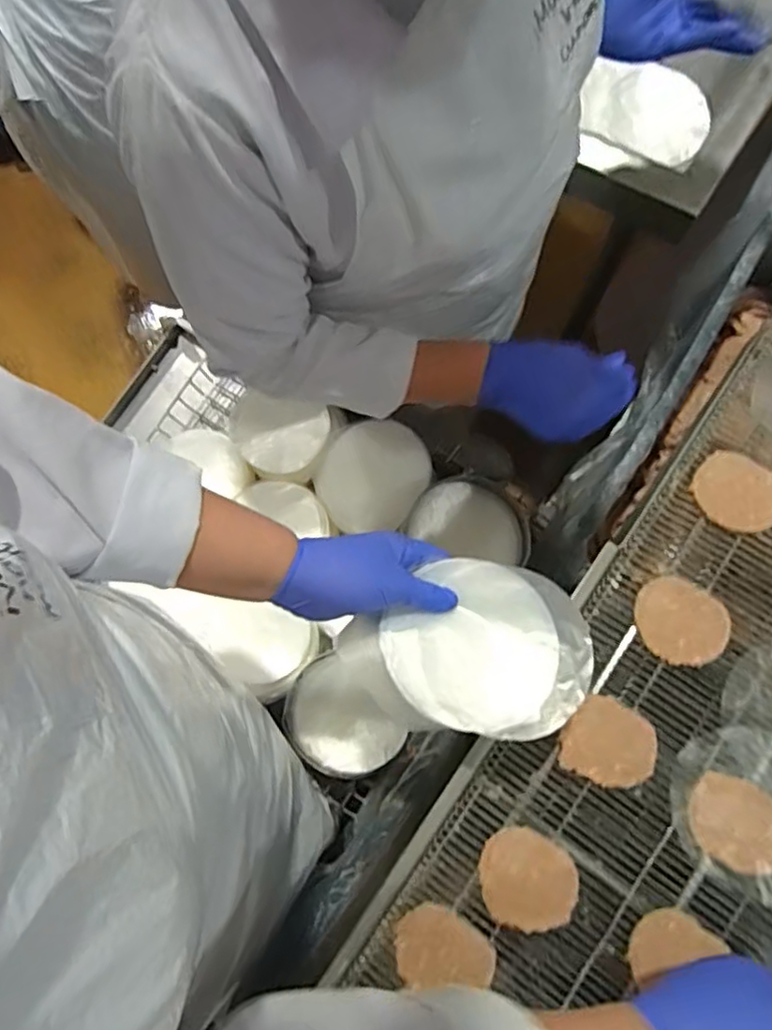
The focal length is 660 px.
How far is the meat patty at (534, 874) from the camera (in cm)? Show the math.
Opposite edges: (526, 827), (526, 935)
Physical size ≈ 8.3 cm
Size in pixels = 935 − 827 = 108 px
Distance = focal length × physical size ÷ size in pixels = 660 × 8.3 ÷ 108 = 50.7 cm
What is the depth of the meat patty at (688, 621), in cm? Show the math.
Opposite edges: (633, 621), (731, 621)
Physical size ≈ 8.0 cm
Size in pixels = 731 − 633 = 98 px
Distance = focal length × physical size ÷ size in pixels = 660 × 8.0 ÷ 98 = 53.9 cm
